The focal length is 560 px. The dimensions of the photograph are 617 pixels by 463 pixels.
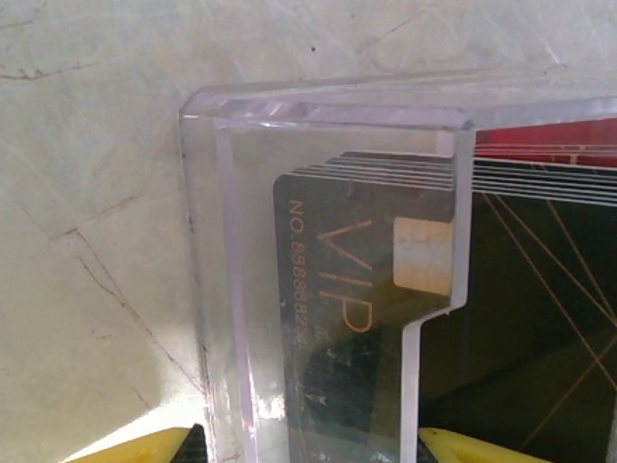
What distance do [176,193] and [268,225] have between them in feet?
0.057

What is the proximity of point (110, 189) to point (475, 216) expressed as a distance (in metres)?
0.056

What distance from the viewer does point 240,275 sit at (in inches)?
4.02

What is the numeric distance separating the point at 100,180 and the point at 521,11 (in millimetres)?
97

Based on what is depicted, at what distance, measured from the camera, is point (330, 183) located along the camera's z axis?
89mm

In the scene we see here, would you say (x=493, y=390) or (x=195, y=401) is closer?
(x=493, y=390)

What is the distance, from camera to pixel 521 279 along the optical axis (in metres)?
0.074

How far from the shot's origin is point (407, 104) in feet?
0.347

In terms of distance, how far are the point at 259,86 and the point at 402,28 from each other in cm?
3.3

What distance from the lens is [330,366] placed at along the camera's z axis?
0.091 m

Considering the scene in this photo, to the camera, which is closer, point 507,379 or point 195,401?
point 507,379

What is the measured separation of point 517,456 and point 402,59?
0.245 feet

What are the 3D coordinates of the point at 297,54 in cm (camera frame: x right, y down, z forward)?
(-0.2, -3.1, 9.9)

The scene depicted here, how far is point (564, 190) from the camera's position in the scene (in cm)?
7.2

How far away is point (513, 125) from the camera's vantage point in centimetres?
9.7

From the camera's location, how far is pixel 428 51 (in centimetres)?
11.4

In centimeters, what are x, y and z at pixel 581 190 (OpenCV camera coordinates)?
(3.5, -0.5, 7.1)

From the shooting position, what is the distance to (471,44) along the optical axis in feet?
0.390

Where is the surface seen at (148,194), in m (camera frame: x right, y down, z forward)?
(-0.026, -0.006, 0.091)

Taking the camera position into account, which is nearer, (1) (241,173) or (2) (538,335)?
(2) (538,335)
